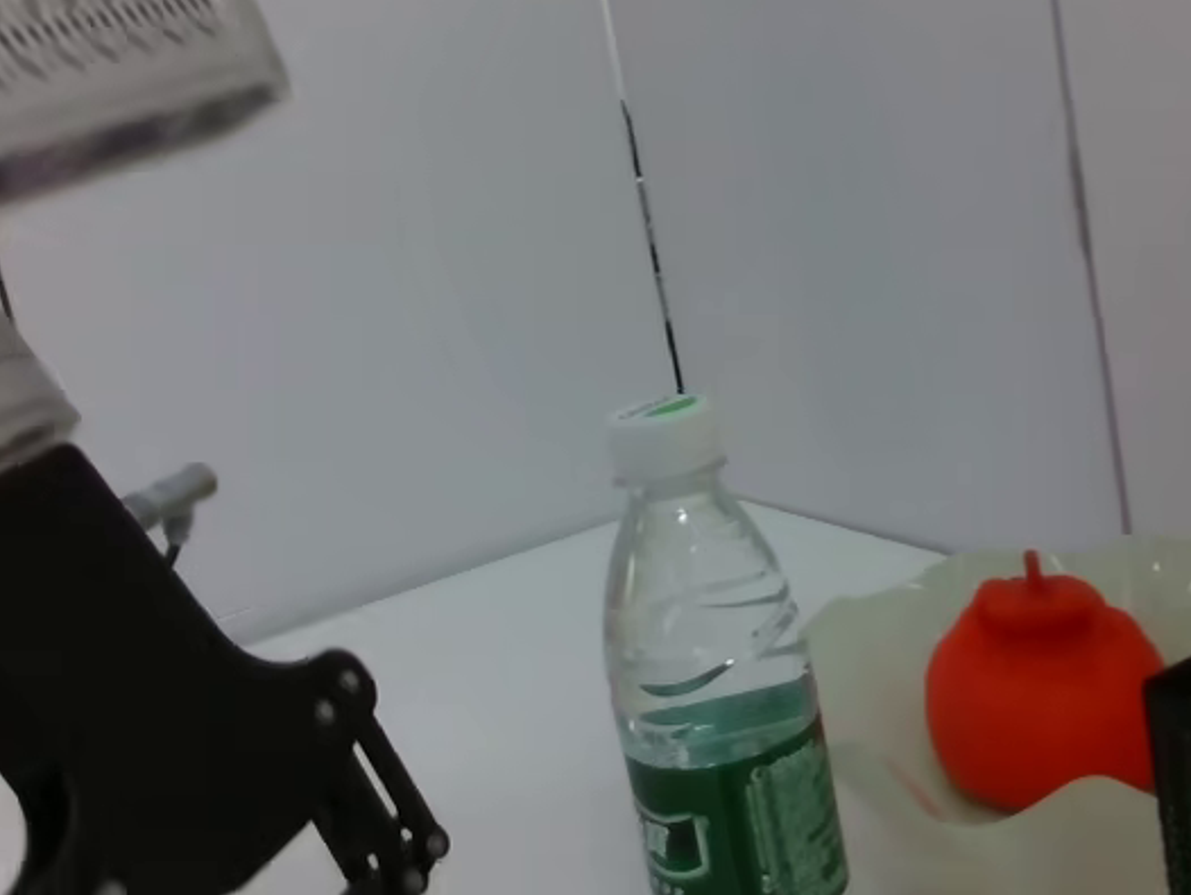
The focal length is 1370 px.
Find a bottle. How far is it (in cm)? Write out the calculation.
Pixel: (712, 692)
Edge pixels: (610, 675), (798, 638)
Span in pixels = sqrt((798 - 610)^2 + (675 - 638)^2) = 192 px
Real span: about 5.5 cm
Distance from the camera = focal length * real span / span in pixels = 1370 * 5.5 / 192 = 39.2 cm
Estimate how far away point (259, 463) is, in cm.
85.3
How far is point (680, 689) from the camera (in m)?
0.378
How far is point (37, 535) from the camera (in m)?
0.274
